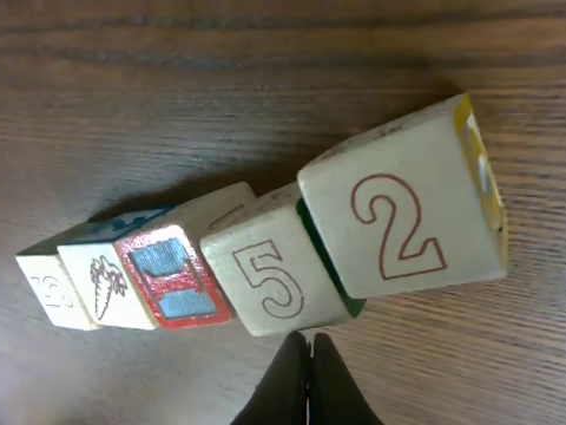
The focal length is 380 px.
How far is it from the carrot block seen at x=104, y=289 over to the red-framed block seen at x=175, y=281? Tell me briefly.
Close to 3.3 centimetres.
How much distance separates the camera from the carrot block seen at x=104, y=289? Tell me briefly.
12.9 centimetres from the camera.
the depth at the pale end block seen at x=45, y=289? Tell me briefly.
15.0 centimetres from the camera.
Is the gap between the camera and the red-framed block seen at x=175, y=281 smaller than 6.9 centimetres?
No
